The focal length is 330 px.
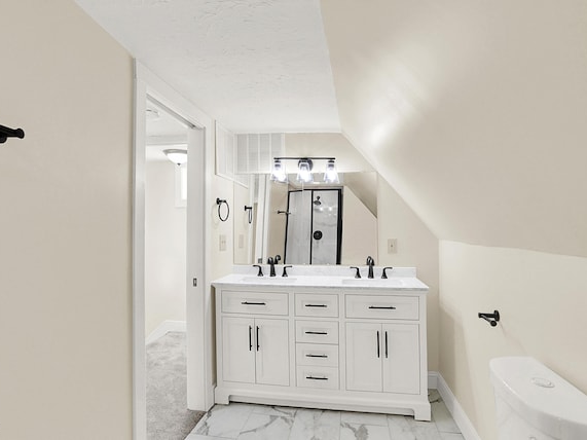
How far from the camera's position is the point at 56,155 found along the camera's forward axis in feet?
3.99

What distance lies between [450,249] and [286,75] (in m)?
1.68

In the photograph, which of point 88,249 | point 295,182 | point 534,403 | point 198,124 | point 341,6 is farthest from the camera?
point 295,182

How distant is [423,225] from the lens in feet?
9.05

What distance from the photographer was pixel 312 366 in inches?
93.0

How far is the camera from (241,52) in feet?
5.33

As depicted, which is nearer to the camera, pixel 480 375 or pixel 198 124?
pixel 480 375

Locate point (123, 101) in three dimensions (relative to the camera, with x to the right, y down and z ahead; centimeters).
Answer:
(-82, -58, 160)

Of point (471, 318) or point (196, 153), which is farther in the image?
point (196, 153)

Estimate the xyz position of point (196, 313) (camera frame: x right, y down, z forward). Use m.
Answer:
(-0.72, 0.69, 2.43)

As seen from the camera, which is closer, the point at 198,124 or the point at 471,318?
the point at 471,318

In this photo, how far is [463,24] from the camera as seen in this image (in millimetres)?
650

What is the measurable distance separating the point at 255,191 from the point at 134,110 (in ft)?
5.16

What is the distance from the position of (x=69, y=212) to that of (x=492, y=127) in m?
1.47

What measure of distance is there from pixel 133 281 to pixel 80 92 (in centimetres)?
88

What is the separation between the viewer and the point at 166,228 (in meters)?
4.08

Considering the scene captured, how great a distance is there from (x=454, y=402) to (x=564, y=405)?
1.60 meters

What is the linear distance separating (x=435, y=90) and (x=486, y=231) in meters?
0.86

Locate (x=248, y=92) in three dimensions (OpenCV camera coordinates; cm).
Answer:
(-29, -83, 212)

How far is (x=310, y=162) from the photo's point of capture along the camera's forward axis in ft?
9.88

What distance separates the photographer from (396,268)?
2770mm

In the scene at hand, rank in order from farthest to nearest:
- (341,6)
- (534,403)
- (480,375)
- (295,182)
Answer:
(295,182), (480,375), (341,6), (534,403)

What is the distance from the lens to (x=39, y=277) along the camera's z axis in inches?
45.1
